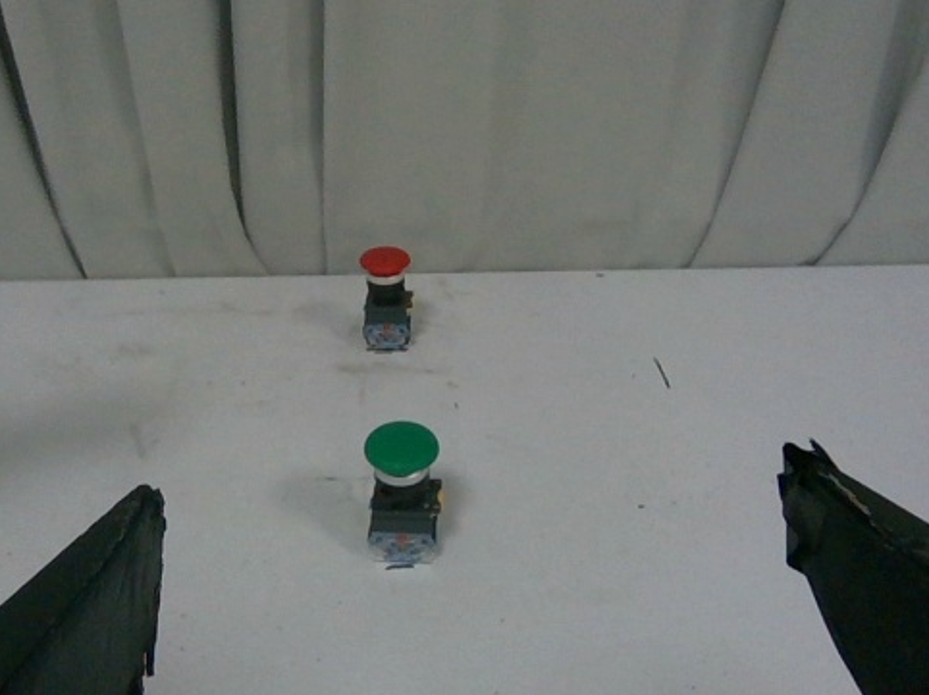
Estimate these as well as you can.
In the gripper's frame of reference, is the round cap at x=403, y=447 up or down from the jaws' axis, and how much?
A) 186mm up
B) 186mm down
B) 186mm down

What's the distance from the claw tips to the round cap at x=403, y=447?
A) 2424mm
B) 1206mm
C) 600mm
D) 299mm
D) 299mm

